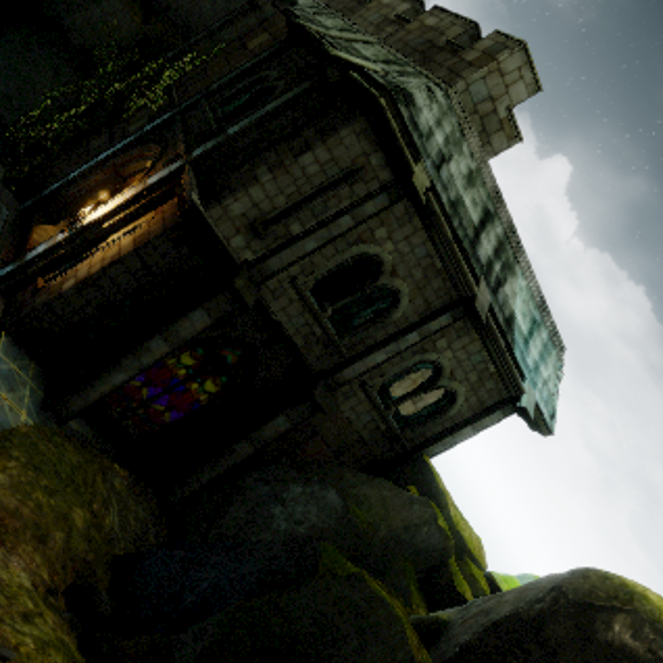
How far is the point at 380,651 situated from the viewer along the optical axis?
32.8 feet

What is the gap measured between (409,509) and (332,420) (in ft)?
9.40

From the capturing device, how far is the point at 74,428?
601 inches

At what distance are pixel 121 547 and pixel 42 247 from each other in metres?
7.09

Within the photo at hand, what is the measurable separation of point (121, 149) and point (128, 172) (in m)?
0.76

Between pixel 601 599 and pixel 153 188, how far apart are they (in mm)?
11398

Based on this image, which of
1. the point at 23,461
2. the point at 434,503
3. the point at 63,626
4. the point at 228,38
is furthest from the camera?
the point at 228,38

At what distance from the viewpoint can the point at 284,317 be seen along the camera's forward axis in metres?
15.5

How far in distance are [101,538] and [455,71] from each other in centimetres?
1255

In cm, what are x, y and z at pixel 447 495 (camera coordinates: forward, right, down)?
(1857, 288, 409)

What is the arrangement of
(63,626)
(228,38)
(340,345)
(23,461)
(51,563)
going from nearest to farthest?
(63,626), (51,563), (23,461), (340,345), (228,38)

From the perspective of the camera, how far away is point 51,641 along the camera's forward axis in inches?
336

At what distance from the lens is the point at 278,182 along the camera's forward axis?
1360cm

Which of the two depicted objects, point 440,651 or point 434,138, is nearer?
point 440,651

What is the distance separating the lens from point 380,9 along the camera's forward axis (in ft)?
67.0

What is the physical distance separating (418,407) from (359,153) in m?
22.3

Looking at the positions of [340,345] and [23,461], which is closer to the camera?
[23,461]

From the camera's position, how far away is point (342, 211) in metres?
14.3

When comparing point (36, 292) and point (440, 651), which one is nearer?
point (440, 651)

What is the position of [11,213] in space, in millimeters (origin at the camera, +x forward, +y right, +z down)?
(17828, -9146, -3371)

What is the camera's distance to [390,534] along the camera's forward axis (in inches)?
631

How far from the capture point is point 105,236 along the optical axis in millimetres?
15122

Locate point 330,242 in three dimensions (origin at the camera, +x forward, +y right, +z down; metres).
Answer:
(14.65, -0.07, -2.02)
